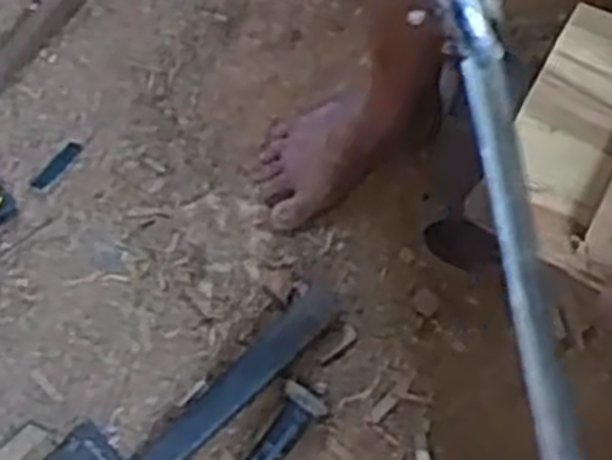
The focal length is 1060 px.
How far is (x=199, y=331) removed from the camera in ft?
3.63

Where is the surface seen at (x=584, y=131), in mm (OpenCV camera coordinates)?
(123, -43, 472)

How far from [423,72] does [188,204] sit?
1.004ft

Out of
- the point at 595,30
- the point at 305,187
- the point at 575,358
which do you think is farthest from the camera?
the point at 305,187

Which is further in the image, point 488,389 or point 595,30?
point 488,389

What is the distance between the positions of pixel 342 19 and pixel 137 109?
0.26 metres

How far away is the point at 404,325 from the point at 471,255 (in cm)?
9.9

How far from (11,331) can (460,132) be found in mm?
520

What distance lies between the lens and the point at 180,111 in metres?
1.21

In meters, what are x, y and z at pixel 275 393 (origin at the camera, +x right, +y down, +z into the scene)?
(-0.031, 0.166, 1.079)

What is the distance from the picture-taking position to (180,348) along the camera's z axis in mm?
1099

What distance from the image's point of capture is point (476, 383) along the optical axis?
1073 mm

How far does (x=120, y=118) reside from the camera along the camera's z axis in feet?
3.91

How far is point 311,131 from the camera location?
46.97 inches

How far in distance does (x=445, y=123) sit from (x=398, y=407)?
313 millimetres

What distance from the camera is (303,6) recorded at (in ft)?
4.14

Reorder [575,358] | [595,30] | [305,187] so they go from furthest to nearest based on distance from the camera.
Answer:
[305,187] > [575,358] > [595,30]

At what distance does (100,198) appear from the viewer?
115.4 cm

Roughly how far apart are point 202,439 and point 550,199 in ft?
2.21

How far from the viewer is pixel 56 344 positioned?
1088mm

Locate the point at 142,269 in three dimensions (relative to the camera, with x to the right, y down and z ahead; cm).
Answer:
(-17.4, 4.2, 112.8)

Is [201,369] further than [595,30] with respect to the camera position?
Yes

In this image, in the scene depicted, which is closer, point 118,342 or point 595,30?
point 595,30
